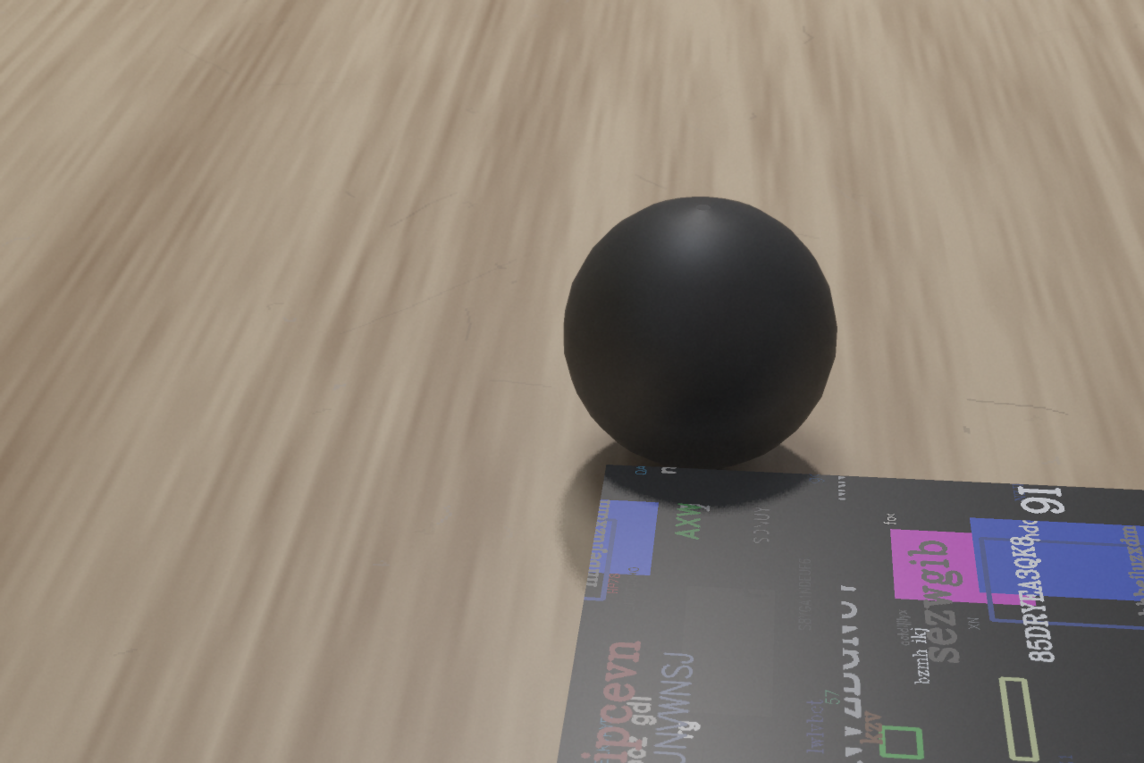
Estimate the distance from the camera to the spot at (817,683).
Answer:
around 0.257 m
What's the depth to the ball at (700,332)?
Answer:
around 0.301 m
Measure the straight-line distance from the ball at (700,332) to the spot at (376,276).
Answer:
around 0.107 m
Taking depth into account, what's the distance between the spot at (817,683) and the spot at (739,463)?
Answer:
around 0.067 m
At what distance from the camera does the spot at (1104,175) appear?
Answer:
around 0.433 m
How far apart, point to point, are the spot at (355,17) and the spot at (1038,553)?
Answer:
around 0.296 m
